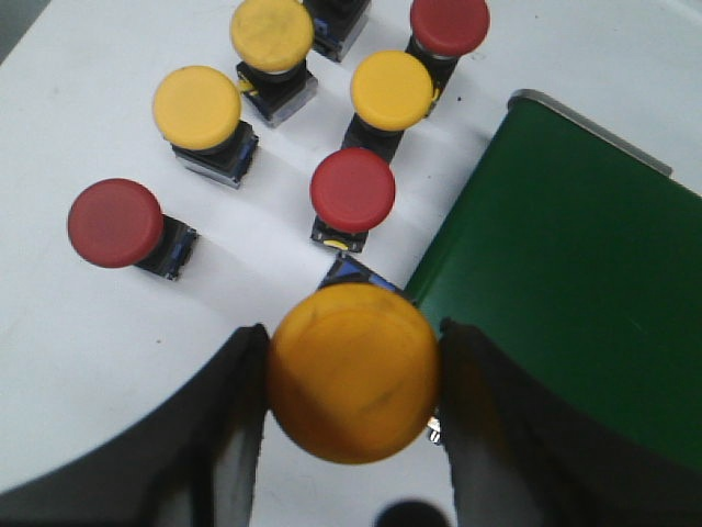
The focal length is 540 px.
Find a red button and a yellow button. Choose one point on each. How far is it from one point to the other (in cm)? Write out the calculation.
Red button: at (115, 216), depth ≈ 22.7 cm
Yellow button: at (195, 99), depth ≈ 23.7 cm
Offset in the image plane ≈ 6.0 cm
Depth offset = 23.7 - 22.7 = 1.0 cm
Straight-line distance = √(offset in the image plane² + depth offset²) = √(6.0² + 1.0²) = 6.1 cm
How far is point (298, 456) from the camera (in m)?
0.287
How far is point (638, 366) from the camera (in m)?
0.239
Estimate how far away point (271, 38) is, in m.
0.245
